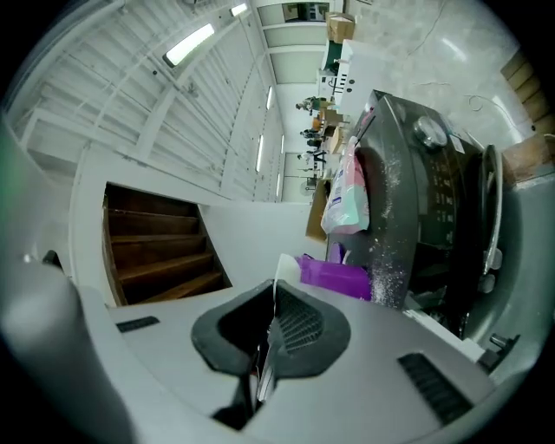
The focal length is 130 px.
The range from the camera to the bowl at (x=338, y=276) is 0.24 m.
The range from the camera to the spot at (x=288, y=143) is 4.84 m.
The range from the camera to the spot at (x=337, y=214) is 0.28 m.
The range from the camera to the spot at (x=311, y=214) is 1.13 m.
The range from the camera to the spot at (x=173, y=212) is 1.41 m.
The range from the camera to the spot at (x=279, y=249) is 1.65 m.
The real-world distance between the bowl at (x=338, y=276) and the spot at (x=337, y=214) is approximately 0.14 m.
